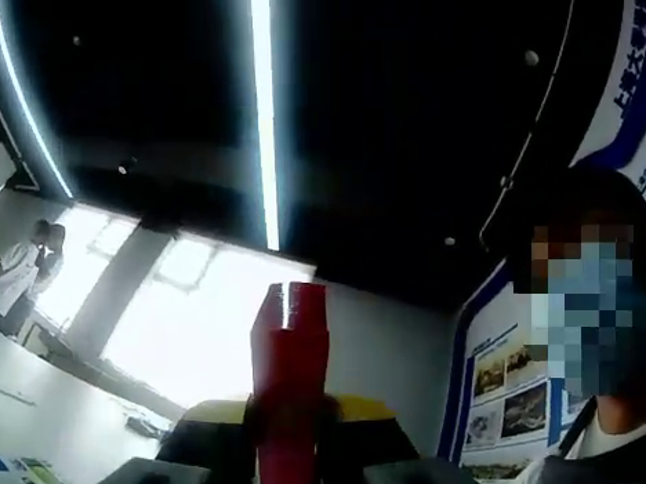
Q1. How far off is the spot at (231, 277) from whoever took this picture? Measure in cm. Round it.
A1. The camera is 306 cm from the spot at (231, 277).

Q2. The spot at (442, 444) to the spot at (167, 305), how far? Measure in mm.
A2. Approximately 3045 mm.

